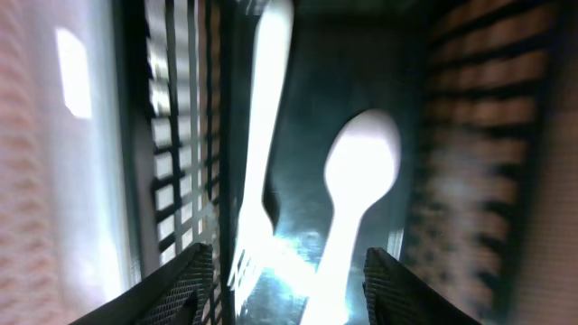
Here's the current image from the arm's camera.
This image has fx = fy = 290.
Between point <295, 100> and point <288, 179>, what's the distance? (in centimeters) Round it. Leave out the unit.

5

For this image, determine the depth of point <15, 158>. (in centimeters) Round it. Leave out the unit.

20

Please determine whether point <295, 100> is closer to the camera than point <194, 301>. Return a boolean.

false

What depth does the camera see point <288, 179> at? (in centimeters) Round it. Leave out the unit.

18

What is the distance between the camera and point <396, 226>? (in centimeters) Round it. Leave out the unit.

18

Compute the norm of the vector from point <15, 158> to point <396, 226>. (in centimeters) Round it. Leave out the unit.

26

